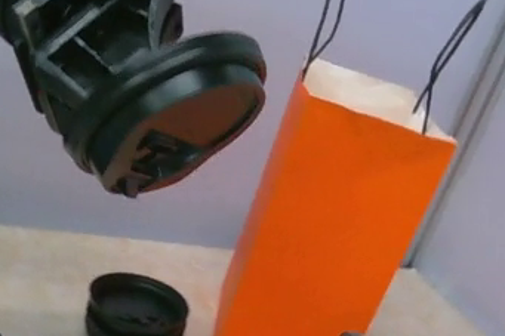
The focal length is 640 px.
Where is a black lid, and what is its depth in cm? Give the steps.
Position in the image: (139, 310)
Edges: (86, 313), (184, 329)
Apparent span = √((184 − 86)² + (329 − 313)²) = 99 px
Actual span ≈ 8.8 cm
Distance from the camera = focal length × actual span ÷ apparent span = 640 × 8.8 ÷ 99 = 56.9 cm
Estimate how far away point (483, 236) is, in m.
0.877
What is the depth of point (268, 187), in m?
0.500
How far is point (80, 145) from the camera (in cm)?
24.8
